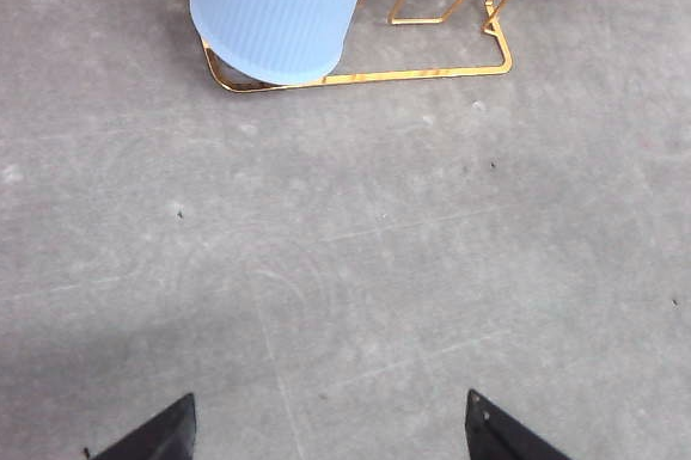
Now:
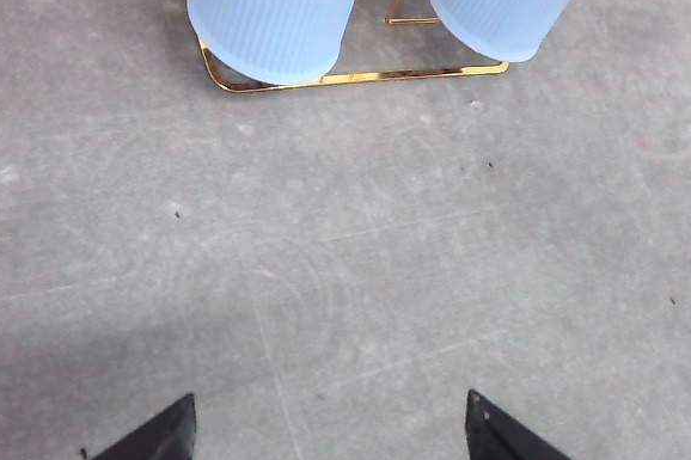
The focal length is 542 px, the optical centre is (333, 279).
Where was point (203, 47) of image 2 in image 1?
[206, 47]
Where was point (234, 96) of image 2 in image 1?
[237, 96]
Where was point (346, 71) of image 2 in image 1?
[348, 71]
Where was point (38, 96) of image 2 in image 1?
[41, 95]
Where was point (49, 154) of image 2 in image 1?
[52, 154]
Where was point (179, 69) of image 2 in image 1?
[182, 69]
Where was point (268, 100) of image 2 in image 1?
[270, 100]
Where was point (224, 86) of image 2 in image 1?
[226, 86]
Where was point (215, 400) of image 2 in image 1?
[218, 400]
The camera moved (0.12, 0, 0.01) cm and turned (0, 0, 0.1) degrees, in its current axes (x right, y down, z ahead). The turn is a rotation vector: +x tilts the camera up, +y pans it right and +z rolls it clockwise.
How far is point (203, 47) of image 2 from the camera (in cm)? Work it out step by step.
Match in image 1: (206, 47)
Lens distortion: small
Without the rotation = (206, 47) rotated by (0, 0, -0.1) degrees = (206, 47)
Disparity in x = 206 - 203 = 3 px, too small to triangulate
Estimated depth ≈ 32.9 cm
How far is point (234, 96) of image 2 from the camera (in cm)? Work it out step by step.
Match in image 1: (237, 96)
Lens distortion: small
Without the rotation = (237, 96) rotated by (0, 0, -0.1) degrees = (237, 96)
Disparity in x = 237 - 234 = 3 px, too small to triangulate
Estimated depth ≈ 32.8 cm
